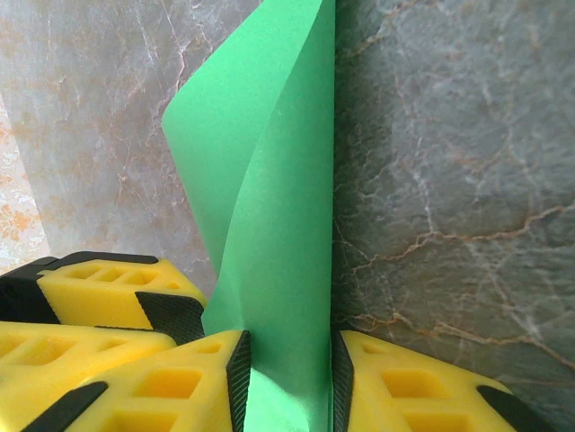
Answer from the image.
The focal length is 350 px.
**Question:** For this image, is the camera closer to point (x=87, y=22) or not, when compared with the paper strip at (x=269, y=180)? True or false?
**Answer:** False

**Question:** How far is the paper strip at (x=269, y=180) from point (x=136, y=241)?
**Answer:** 6.4 in

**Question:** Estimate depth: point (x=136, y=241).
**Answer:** 8.1 in

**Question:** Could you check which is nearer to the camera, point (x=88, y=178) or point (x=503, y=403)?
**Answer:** Point (x=503, y=403)

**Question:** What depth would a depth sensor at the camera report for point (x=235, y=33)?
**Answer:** 3.4 in

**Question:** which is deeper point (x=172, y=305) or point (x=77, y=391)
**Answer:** Point (x=172, y=305)

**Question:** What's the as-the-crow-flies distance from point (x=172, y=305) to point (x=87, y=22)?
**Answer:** 6.0 in

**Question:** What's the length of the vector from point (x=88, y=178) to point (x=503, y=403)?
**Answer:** 10.6 in

